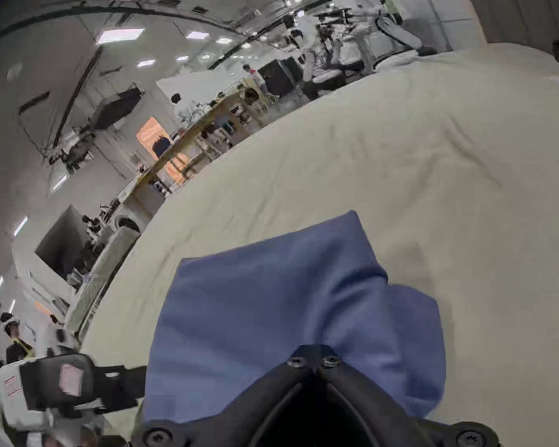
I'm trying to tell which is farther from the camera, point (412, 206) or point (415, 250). point (412, 206)
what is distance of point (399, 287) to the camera 131 millimeters
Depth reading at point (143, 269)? 600 millimeters
